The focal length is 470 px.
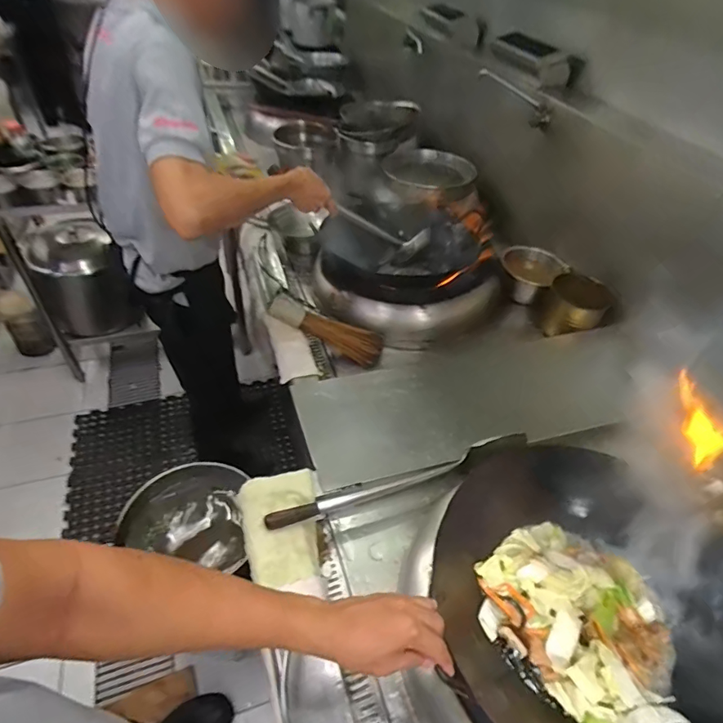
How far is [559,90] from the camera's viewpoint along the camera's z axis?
138.6cm

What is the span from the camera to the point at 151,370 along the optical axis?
1.99m

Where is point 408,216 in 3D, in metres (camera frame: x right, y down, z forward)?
(0.132, -0.403, 1.323)

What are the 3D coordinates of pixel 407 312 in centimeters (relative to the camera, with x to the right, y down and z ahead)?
(11.6, -12.3, 119.4)

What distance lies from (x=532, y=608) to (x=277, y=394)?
1.29 metres

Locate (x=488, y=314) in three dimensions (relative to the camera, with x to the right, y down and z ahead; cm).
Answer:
(35.2, -13.1, 131.8)

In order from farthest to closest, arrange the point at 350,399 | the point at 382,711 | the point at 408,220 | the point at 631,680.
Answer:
the point at 408,220 → the point at 350,399 → the point at 382,711 → the point at 631,680

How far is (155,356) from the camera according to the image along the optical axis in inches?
76.68

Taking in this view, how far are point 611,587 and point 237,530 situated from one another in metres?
0.72

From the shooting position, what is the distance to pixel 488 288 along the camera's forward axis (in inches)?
48.66

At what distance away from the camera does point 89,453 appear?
1700mm

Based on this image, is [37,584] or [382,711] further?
[382,711]

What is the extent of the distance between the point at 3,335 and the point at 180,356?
1121 mm

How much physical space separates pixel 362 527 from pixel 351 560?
0.06 m

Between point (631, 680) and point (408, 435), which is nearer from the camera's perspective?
point (631, 680)

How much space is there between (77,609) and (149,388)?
5.793 ft

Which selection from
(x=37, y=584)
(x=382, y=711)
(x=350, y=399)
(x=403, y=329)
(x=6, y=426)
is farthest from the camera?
(x=6, y=426)

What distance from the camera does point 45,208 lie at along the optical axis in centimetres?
147.3

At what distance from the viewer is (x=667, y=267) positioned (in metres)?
1.02

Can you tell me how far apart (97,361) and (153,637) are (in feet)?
6.32

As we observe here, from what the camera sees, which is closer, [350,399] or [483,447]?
[483,447]

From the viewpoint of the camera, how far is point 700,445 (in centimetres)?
71.2

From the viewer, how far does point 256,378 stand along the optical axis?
6.768ft
